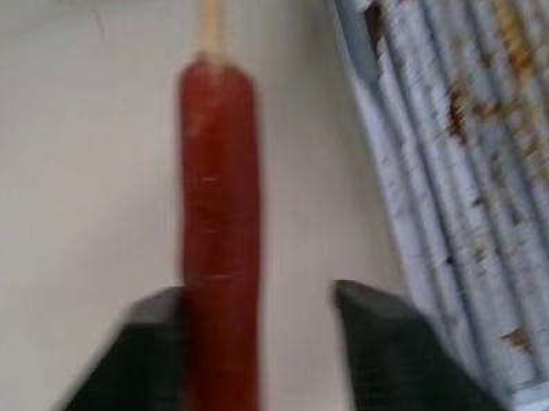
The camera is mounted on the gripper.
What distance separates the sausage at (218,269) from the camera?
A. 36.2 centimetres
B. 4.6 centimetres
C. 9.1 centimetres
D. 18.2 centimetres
C. 9.1 centimetres
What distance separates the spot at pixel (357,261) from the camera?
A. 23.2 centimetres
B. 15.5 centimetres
B. 15.5 centimetres
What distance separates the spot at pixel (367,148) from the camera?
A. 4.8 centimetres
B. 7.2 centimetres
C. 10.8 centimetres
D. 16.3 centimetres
D. 16.3 centimetres
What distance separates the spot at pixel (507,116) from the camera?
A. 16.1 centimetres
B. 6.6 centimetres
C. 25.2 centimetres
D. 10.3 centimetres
A. 16.1 centimetres
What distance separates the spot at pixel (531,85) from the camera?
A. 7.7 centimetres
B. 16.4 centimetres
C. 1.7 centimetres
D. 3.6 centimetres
B. 16.4 centimetres
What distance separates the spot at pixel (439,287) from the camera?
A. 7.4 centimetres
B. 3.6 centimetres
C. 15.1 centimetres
C. 15.1 centimetres
